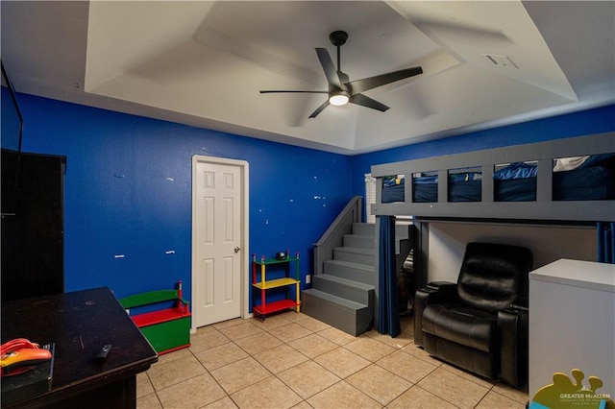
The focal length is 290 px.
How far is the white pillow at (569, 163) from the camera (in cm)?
225.4
